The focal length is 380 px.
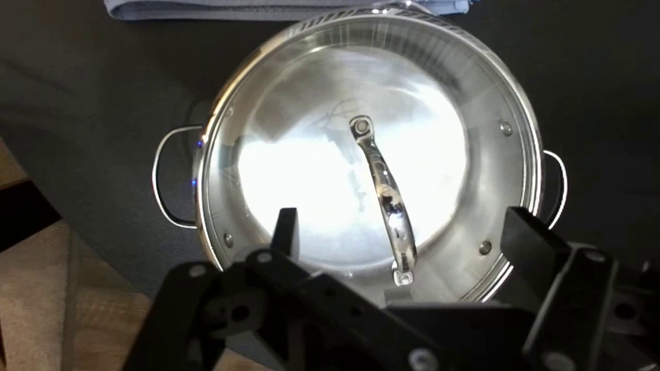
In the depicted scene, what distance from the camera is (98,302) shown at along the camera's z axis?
4.209ft

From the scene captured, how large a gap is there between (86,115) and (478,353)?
379 mm

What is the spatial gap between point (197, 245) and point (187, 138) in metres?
0.108

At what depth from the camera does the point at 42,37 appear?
1.064 ft

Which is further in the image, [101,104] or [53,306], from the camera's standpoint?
[53,306]

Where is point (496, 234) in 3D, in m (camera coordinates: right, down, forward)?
(0.140, 0.040, 0.323)

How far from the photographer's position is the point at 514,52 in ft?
1.190

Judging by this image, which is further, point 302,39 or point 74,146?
point 74,146

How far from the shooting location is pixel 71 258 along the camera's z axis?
1241mm

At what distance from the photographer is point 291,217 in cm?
14.6

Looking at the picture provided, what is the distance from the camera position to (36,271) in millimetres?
1245

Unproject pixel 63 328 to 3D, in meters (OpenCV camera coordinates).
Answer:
(-0.924, 0.487, 1.299)

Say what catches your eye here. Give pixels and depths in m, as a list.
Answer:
- arched metal handle (389,201): 0.206 m

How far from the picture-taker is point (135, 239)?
14.93 inches

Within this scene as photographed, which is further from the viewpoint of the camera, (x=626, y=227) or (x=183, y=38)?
(x=626, y=227)

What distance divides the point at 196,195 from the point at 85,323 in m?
1.370

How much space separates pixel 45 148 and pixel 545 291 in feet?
1.348

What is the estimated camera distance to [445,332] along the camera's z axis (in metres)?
0.088
